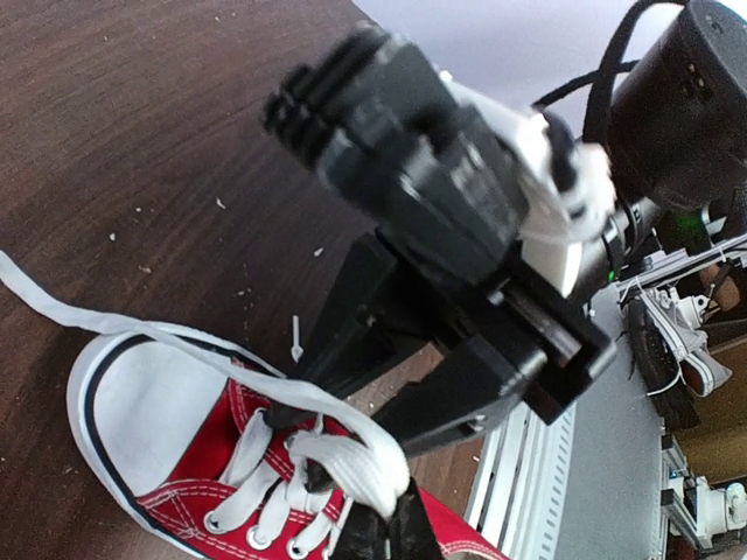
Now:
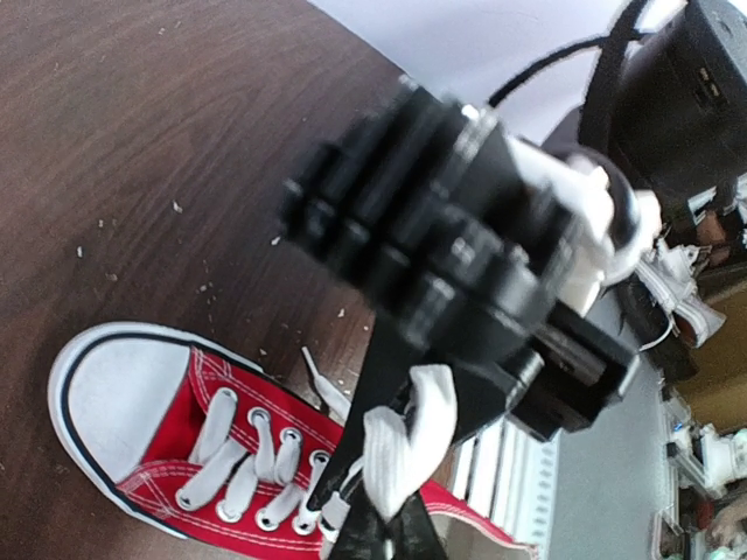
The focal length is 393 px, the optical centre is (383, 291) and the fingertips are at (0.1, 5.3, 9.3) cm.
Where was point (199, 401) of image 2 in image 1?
[235, 420]
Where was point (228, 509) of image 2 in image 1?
[258, 535]
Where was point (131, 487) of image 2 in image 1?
[154, 503]
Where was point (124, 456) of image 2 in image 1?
[150, 470]
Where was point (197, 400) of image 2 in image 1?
[234, 418]
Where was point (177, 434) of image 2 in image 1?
[211, 452]
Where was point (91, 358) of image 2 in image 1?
[123, 359]
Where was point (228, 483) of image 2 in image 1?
[260, 509]
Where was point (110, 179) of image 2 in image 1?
[151, 163]
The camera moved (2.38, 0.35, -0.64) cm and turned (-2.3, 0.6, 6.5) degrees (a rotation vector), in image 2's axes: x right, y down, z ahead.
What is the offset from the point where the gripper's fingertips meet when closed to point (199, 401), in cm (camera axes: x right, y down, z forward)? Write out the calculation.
In image 1: (235, 420)
Lens distortion: too large to triangulate
Depth: about 14.3 cm
Right of the camera: about -7.5 cm
Down from the camera: about 4.4 cm
From the fingertips = (right, down, depth) - fingertips = (-7.5, 4.4, 14.3) - (0.1, 5.3, 9.3) = (-7.6, -0.9, 5.0) cm
Between the fingers? no
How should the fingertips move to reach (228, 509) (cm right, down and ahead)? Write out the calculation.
In image 1: (258, 535)
Lens distortion: too large to triangulate
Depth: about 12.6 cm
Right of the camera: about -5.9 cm
Down from the camera: about 8.3 cm
From the fingertips = (right, down, depth) - fingertips = (-5.9, 8.3, 12.6) - (0.1, 5.3, 9.3) = (-6.0, 3.0, 3.3) cm
Between the fingers? no
